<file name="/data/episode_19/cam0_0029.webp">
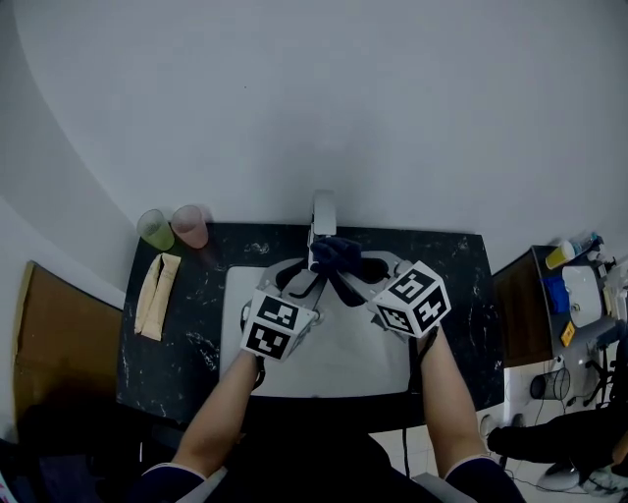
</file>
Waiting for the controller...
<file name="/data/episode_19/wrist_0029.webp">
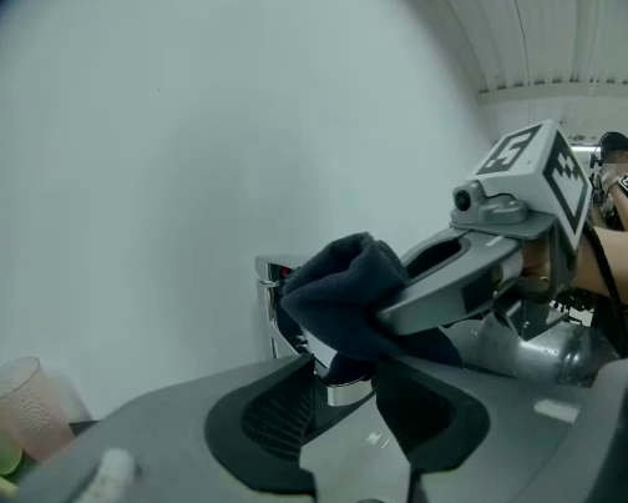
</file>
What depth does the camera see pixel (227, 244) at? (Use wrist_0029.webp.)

222 millimetres or so.

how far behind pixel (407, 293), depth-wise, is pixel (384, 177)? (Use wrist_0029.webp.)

Pixel (384, 177) sits 285 millimetres further back.

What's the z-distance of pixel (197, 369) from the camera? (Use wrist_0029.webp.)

Roughly 196 millimetres from the viewpoint.

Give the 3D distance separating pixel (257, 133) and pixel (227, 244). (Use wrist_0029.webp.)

Roughly 150 millimetres.

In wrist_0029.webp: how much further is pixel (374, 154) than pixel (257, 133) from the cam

It's 135 millimetres deeper.

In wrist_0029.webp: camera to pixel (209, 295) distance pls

Roughly 209 millimetres from the viewpoint.

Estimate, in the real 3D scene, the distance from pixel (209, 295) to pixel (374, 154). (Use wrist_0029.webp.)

Approximately 394 millimetres.

